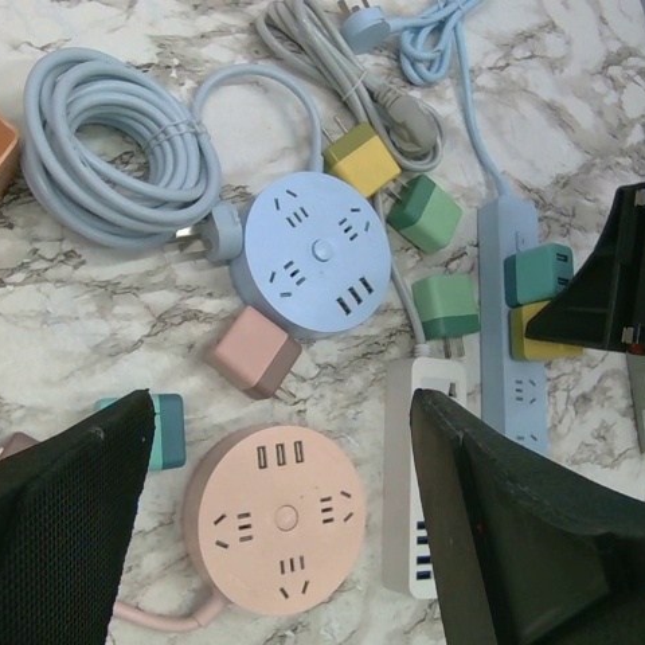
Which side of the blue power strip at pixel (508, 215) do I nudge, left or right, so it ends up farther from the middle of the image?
left
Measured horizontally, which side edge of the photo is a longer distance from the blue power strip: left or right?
left
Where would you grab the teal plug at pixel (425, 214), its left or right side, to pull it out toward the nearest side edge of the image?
right
